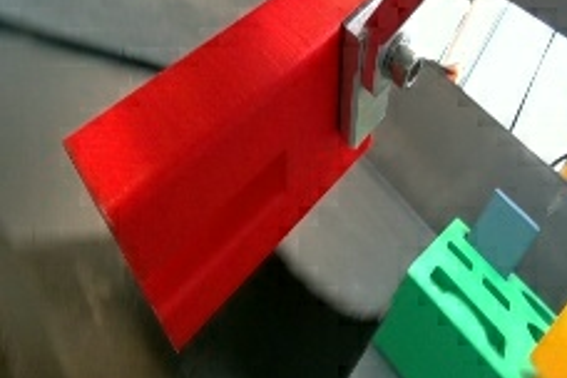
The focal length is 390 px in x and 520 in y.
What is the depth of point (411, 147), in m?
0.581
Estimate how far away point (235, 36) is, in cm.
11.6
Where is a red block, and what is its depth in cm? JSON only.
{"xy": [197, 175], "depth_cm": 9.9}
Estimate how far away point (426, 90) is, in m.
0.585
